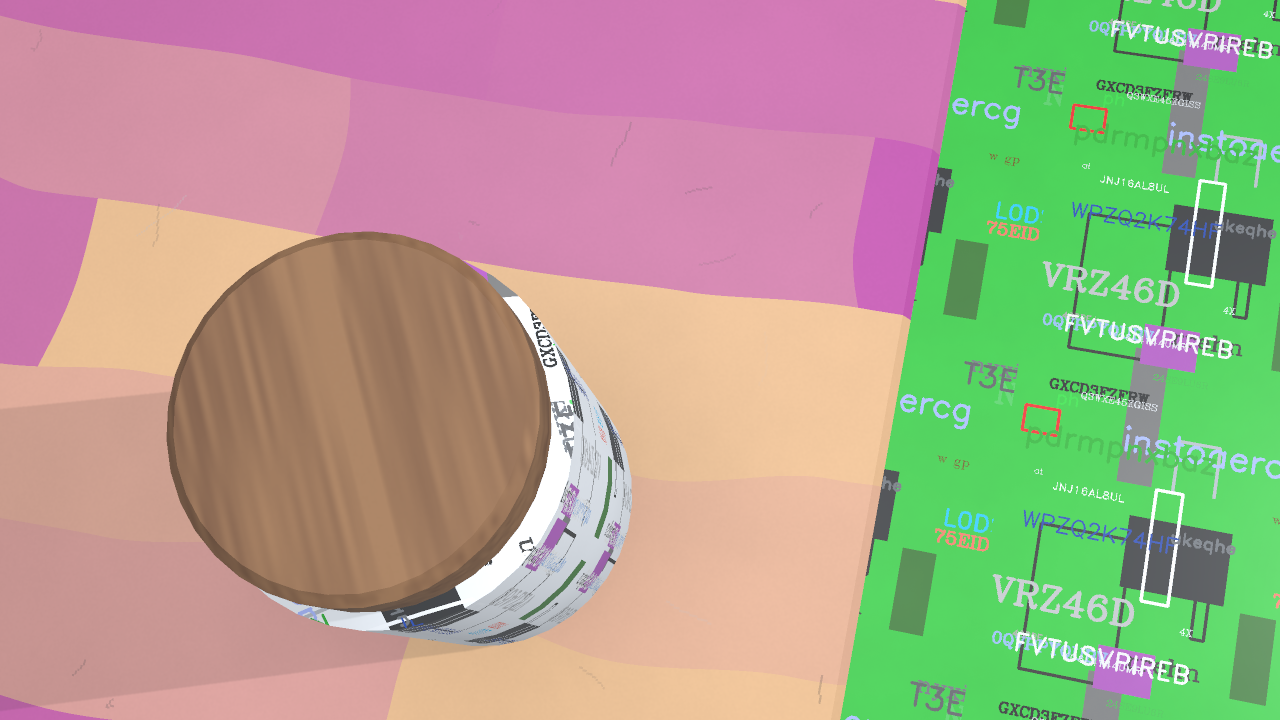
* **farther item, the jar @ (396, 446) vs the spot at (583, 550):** The spot at (583, 550).
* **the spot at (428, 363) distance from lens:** 23.5 cm.
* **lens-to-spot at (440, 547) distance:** 22.9 cm.
